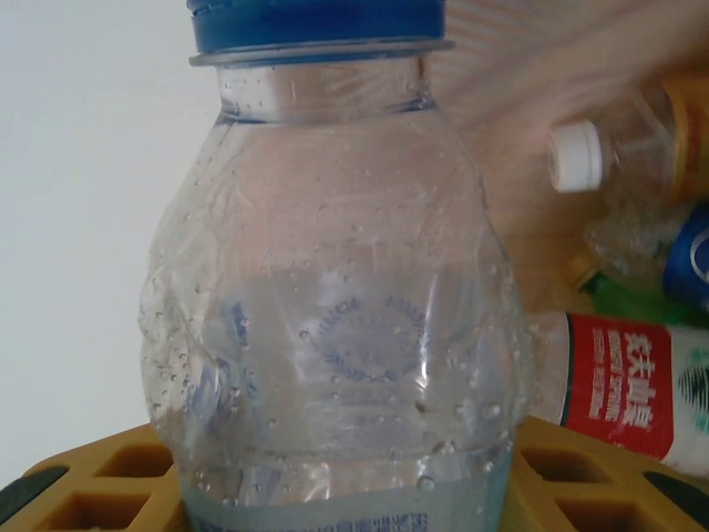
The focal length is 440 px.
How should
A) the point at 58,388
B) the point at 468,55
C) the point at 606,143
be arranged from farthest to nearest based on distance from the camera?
the point at 58,388 → the point at 606,143 → the point at 468,55

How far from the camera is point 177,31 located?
29.9 centimetres

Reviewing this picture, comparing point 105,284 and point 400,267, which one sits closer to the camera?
point 400,267

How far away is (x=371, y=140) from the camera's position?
0.074 meters

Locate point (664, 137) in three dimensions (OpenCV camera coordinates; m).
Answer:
(0.123, -0.049, 0.170)

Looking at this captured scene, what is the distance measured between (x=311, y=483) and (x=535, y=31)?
0.525 feet

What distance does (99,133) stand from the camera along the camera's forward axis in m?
0.314

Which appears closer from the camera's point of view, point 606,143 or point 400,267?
point 400,267

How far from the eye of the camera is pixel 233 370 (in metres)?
0.061

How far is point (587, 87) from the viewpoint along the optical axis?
7.13 inches

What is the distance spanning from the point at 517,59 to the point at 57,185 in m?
0.324

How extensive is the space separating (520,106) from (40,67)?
29.1cm

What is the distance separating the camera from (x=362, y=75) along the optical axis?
0.072 m

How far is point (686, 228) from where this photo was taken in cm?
19.5

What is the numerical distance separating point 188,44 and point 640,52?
0.909 feet

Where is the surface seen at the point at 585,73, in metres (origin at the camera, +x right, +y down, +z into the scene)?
(0.094, -0.076, 0.174)

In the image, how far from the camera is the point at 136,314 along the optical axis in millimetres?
422

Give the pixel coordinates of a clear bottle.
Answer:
(334, 333)
